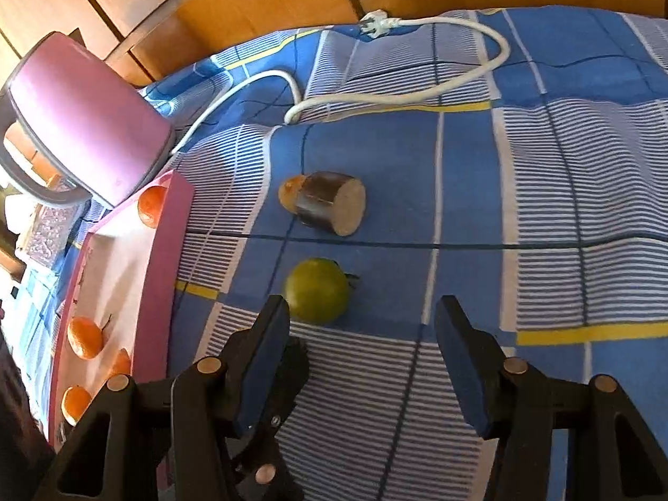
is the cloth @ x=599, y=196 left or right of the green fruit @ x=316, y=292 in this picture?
right
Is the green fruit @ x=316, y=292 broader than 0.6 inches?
yes
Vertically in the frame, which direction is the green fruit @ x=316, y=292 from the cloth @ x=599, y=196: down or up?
down
